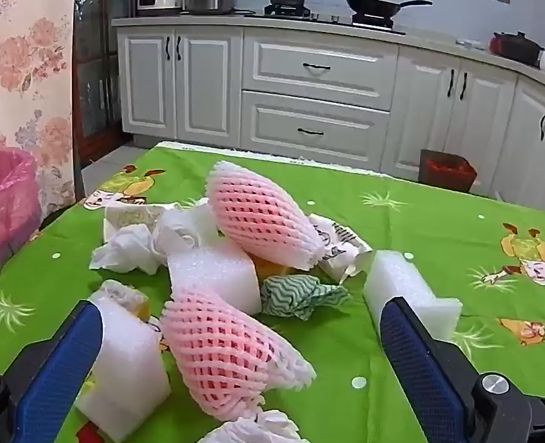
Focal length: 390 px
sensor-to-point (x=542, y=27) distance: 150 centimetres
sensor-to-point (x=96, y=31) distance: 196 centimetres
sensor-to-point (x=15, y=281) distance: 35 centimetres
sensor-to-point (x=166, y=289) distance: 37 centimetres
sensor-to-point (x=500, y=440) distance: 6 centimetres
